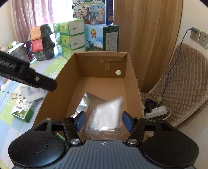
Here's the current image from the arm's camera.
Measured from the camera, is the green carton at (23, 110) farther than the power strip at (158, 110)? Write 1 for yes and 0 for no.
0

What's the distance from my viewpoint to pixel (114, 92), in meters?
roughly 0.379 m

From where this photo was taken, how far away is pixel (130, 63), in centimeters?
roughly 28.8 cm

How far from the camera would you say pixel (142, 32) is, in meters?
roughly 0.532 m

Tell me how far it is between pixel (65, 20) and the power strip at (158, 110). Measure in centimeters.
roughly 80.4 cm

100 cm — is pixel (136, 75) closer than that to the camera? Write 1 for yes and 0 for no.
1

